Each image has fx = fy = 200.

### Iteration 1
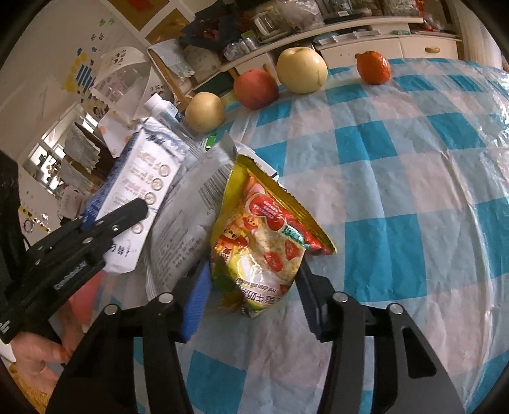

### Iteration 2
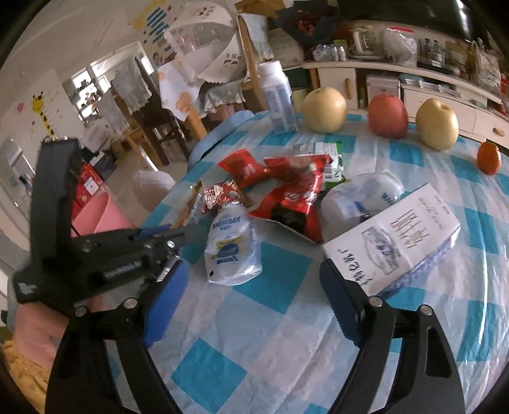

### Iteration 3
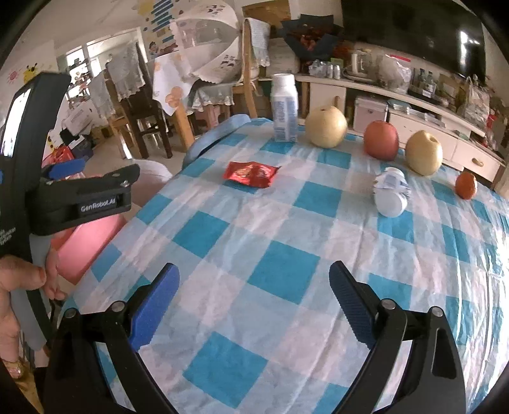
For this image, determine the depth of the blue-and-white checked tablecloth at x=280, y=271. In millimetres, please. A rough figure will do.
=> 186
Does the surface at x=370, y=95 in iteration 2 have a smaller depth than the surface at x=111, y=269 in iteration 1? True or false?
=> False.
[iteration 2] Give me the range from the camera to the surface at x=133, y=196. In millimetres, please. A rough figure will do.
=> 1499
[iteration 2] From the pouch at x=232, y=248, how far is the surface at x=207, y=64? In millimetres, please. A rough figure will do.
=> 1332
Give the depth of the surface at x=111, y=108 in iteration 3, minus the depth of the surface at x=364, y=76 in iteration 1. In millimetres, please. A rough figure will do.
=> 883
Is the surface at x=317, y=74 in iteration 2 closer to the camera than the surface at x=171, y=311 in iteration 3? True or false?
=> False.
